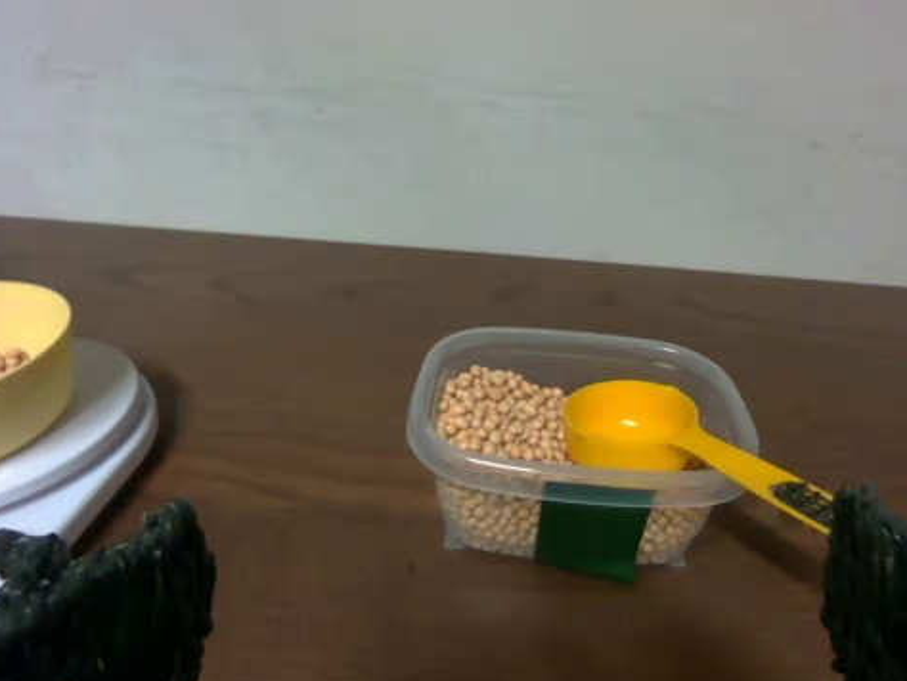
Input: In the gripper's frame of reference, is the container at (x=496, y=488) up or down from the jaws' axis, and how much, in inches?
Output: down 3.6
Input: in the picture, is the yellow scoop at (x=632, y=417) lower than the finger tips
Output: no
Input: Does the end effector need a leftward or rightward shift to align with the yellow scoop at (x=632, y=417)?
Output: right
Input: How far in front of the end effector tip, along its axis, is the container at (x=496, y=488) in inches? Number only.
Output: 5.4
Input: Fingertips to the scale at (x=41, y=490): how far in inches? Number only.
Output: 11.3
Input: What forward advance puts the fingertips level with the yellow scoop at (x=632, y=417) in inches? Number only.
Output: 7.4
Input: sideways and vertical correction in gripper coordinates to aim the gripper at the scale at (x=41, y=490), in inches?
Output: left 8.5 and down 4.3
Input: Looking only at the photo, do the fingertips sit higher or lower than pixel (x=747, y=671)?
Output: higher
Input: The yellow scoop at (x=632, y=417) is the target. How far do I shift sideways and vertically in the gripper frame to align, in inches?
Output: right 2.4 and down 3.5
